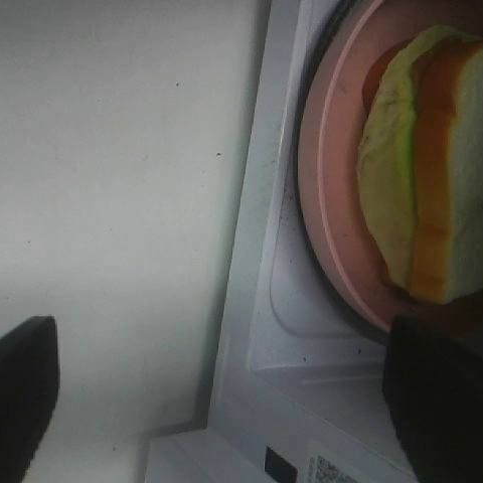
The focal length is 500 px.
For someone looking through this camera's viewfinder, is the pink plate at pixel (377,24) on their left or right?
right
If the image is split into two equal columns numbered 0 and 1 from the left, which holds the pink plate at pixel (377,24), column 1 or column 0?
column 1
